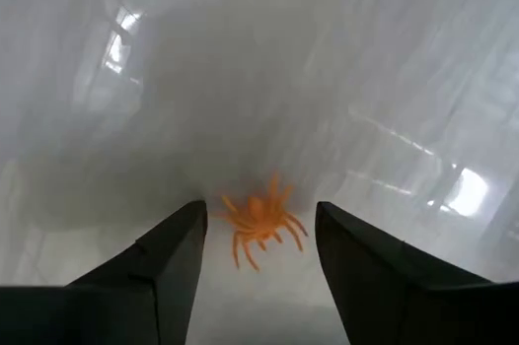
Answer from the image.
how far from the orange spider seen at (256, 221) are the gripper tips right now 4 millimetres
